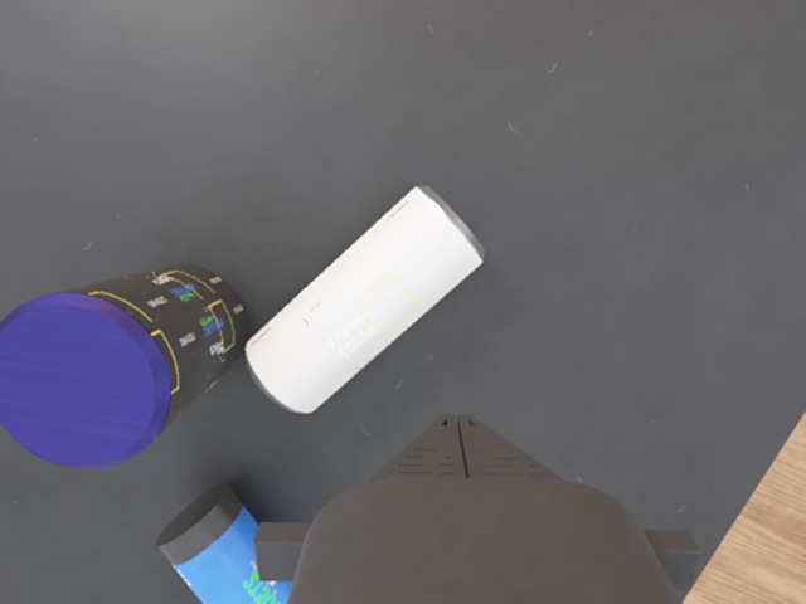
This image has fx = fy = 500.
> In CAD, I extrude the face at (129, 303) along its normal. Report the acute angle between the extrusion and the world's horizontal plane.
1 deg
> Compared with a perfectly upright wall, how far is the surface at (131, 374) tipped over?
90 deg
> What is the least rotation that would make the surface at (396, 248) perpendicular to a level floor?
66 deg
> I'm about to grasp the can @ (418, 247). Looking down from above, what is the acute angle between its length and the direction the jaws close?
42 deg
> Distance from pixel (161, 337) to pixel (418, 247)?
12.0 centimetres
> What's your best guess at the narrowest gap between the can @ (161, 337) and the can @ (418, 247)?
0.7 centimetres
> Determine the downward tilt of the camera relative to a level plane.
80 deg
